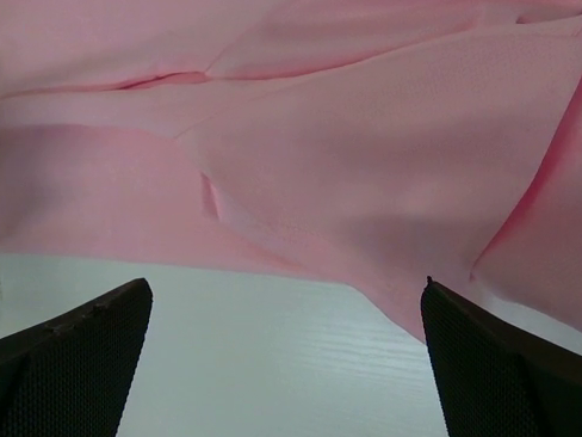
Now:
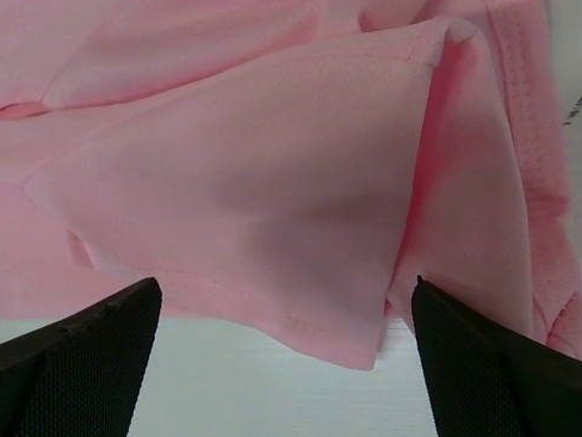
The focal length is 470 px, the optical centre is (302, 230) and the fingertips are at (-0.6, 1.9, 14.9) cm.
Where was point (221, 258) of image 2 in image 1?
[337, 220]
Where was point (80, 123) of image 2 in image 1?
[235, 90]
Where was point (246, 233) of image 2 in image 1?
[365, 199]
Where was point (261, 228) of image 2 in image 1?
[380, 196]
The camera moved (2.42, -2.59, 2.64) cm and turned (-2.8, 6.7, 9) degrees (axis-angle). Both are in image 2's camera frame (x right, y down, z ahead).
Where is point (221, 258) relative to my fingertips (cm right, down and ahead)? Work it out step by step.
Same point in image 1: (337, 220)
Lens distortion: small
Without the rotation = (337, 220) rotated by (2.8, -6.7, -9) degrees = (278, 196)
Shift in y = 196 - 258 = -62 px
Pixels from centre = 196 - 230 = -34 px
Depth = (focal length * move down - pixels from centre * move ahead) / shift = (470 * (-2.59) - (-34) * 2.64) / (-62) = (-1217.3 - (-89.76)) / (-62) = -1127.54 / (-62) = 18.2 cm
Right of the camera = (x - centre x) * depth / focal length = (221 - 302) * 18.2 / 470 = -3.1 cm
Down from the camera = (y - centre y) * depth / focal length = (258 - 230) * 18.2 / 470 = 1.1 cm
Offset = (right, down, depth) - fingertips = (-3.1, 1.1, 18.2) - (-0.6, 1.9, 14.9) = (-2.5, -0.8, 3.3) cm
If I closed now, would that point be between the fingertips? no
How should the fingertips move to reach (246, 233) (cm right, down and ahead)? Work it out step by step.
Same point in image 1: (365, 199)
Lens distortion: small
Without the rotation = (365, 199) rotated by (2.8, -6.7, -9) degrees = (303, 171)
Shift in y = 171 - 233 = -62 px
Pixels from centre = 171 - 230 = -59 px
Depth = (focal length * move down - pixels from centre * move ahead) / shift = (470 * (-2.59) - (-59) * 2.64) / (-62) = (-1217.3 - (-155.76)) / (-62) = -1061.54 / (-62) = 17.1 cm
Right of the camera = (x - centre x) * depth / focal length = (246 - 302) * 17.1 / 470 = -2.0 cm
Down from the camera = (y - centre y) * depth / focal length = (233 - 230) * 17.1 / 470 = 0.1 cm
Offset = (right, down, depth) - fingertips = (-2.0, 0.1, 17.1) - (-0.6, 1.9, 14.9) = (-1.4, -1.8, 2.2) cm
If I closed now, would that point be between the fingertips? no
